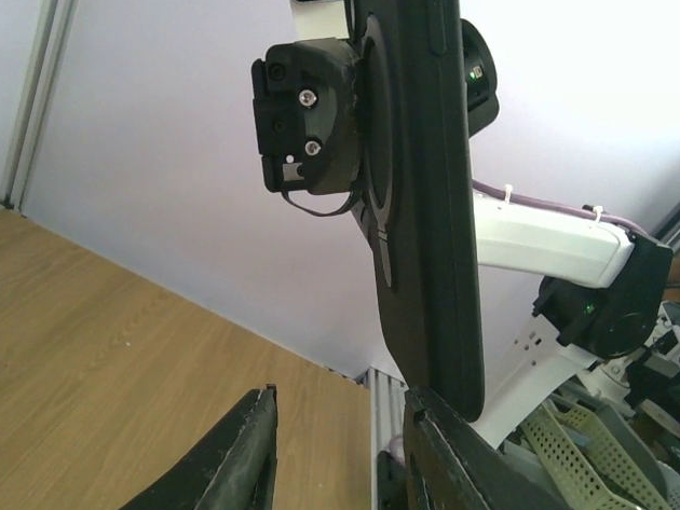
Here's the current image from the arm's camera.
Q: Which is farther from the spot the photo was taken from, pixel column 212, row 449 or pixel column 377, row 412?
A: pixel column 377, row 412
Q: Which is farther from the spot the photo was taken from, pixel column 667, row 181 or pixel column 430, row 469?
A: pixel column 667, row 181
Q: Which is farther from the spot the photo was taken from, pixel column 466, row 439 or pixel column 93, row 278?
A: pixel column 93, row 278
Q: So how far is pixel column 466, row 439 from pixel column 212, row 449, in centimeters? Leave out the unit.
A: 4.1
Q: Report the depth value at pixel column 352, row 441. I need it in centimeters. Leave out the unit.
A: 64.3
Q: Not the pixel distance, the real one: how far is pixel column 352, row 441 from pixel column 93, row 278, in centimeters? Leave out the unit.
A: 47.5
